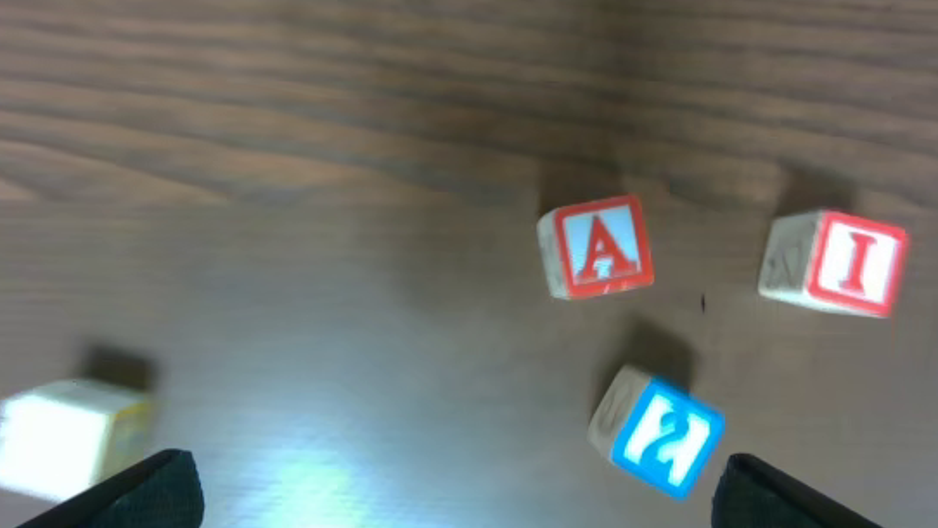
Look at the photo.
side-to-side offset of the numbered block @ column 653, row 431 from fingertips
Use inches.
=> Right 2.6 inches.
How far off are the gripper fingertips from the cube @ column 592, row 236 (inches)?
=> About 4.4 inches.
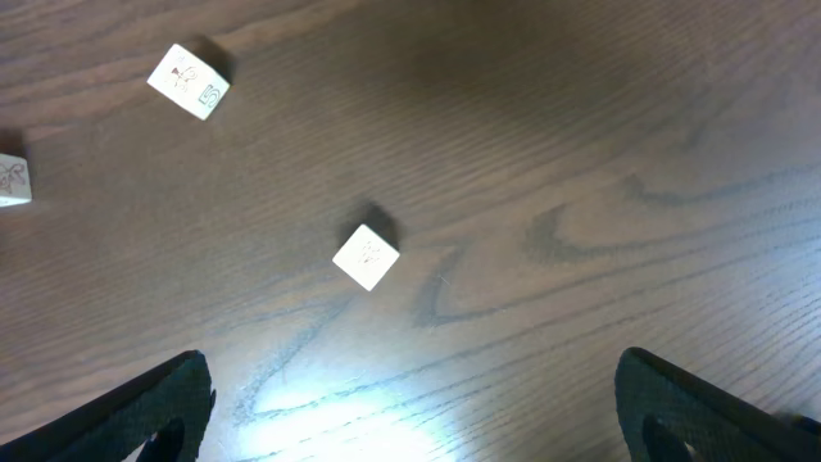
side-to-side offset of the numbered block @ column 184, row 78 from fingertips
Use inches.
=> Left 5.4 inches.
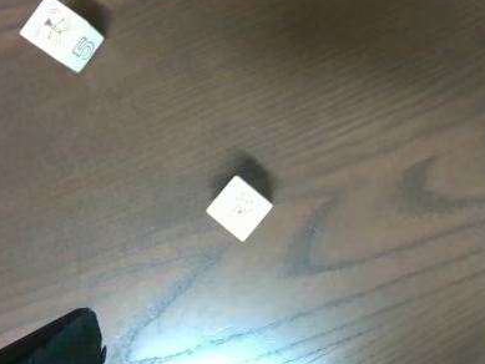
side-to-side offset of the numbered block @ column 55, row 30 from fingertips
Use inches.
=> Left 5.8 inches.
